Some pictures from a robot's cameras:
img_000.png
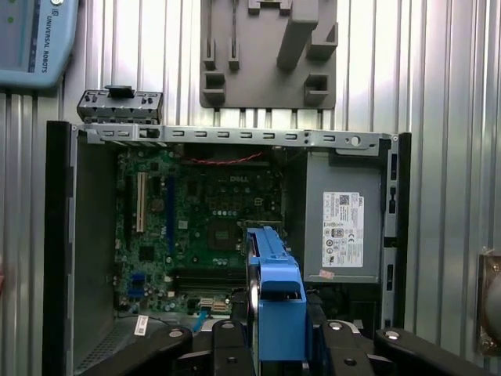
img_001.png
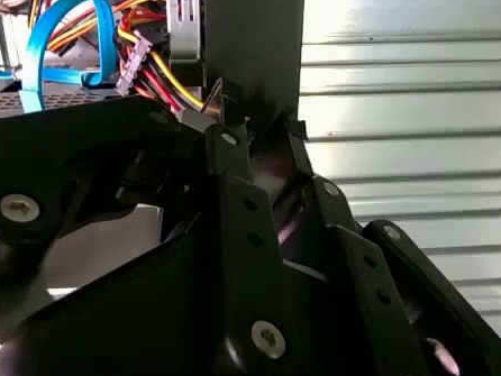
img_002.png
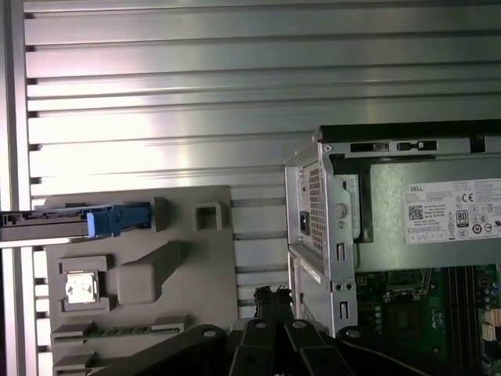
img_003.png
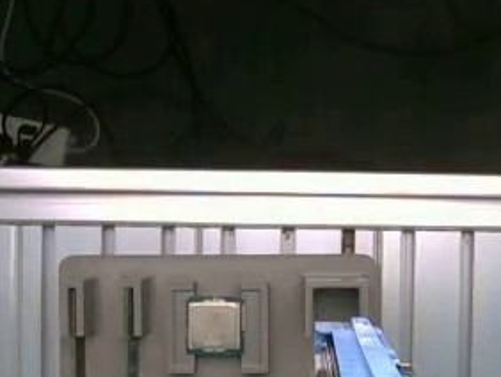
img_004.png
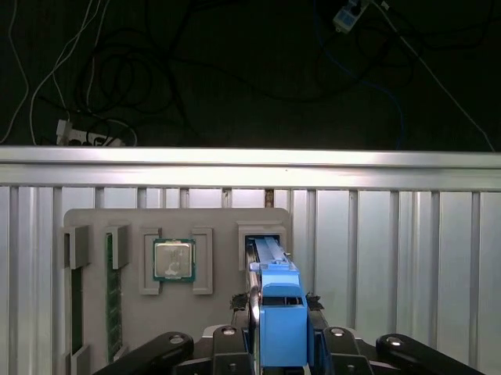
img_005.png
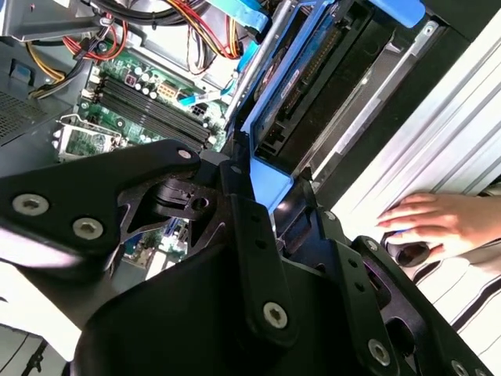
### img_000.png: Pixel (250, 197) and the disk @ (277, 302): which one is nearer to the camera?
disk @ (277, 302)

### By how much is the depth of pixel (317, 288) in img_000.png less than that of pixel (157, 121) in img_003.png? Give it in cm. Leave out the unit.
85.1

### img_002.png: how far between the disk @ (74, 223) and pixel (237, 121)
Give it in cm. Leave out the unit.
22.0

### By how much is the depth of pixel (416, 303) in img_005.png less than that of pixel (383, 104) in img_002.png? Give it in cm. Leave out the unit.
28.3

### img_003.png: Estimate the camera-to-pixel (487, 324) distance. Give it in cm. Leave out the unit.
45.1

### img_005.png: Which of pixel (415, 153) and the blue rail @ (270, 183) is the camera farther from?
pixel (415, 153)

